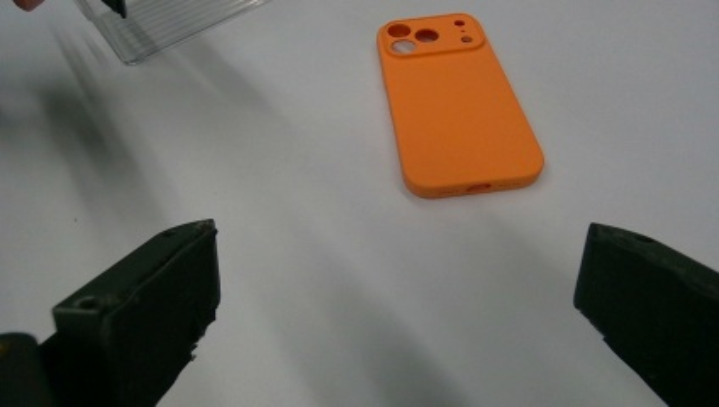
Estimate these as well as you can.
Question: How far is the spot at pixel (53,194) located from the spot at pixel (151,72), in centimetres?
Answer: ~12.0 cm

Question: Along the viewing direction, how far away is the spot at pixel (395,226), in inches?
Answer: 7.5 in from the camera.

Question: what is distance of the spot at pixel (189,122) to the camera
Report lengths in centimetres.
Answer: 25.2 cm from the camera.

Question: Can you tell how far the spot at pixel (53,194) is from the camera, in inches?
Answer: Estimated at 9.0 in.

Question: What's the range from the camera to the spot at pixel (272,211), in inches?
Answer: About 8.0 in from the camera.

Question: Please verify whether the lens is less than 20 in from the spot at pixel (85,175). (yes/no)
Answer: Yes.

